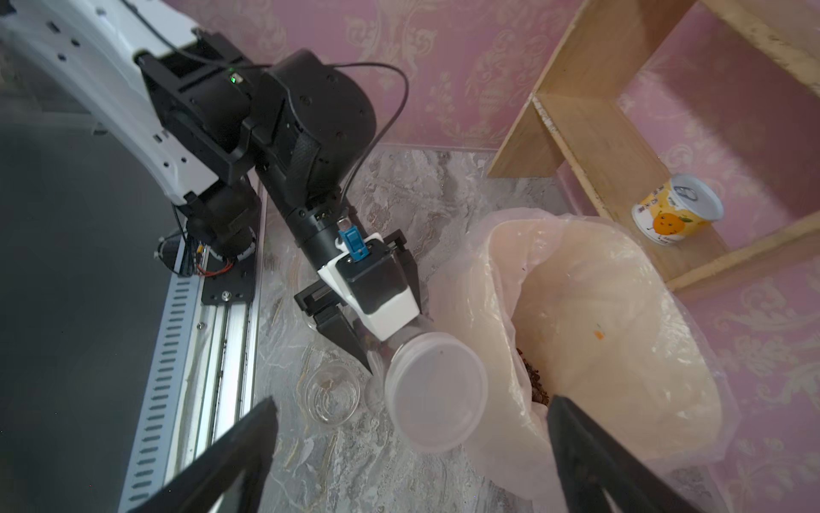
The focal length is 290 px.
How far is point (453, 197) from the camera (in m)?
0.666
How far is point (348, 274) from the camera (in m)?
0.154
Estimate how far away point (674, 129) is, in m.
0.539
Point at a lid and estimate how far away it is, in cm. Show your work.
Position in the image: (437, 375)
Opposite edges: (396, 353), (473, 430)
Size in the image = √((473 - 396)² + (430 - 353)²) = 109 px
True size ≈ 5.6 cm
Depth = focal length × true size / size in the image = 290 × 5.6 / 109 = 14.9 cm
